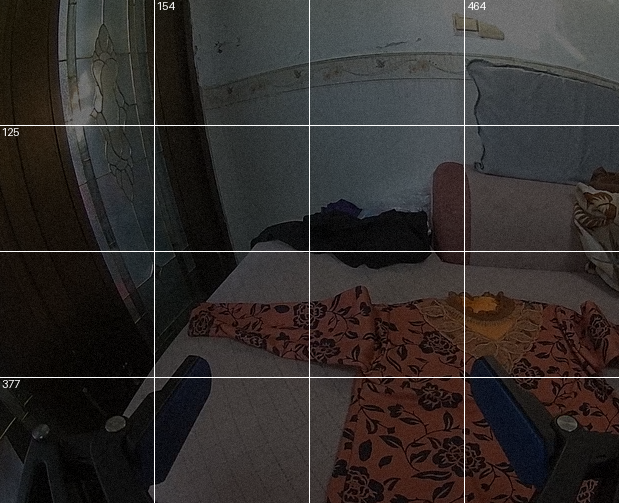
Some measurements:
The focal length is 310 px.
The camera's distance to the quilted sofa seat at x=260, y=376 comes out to 44.7 centimeters.
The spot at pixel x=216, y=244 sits 120.3 centimeters from the camera.
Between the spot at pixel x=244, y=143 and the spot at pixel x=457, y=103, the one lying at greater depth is the spot at pixel x=244, y=143.
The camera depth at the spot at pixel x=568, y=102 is 57.3 centimeters.
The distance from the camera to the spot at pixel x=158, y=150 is 84.0 centimeters.
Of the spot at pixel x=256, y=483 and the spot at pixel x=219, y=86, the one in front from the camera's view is the spot at pixel x=256, y=483.
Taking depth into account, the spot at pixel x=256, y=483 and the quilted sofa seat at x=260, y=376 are 18.2 centimeters apart.
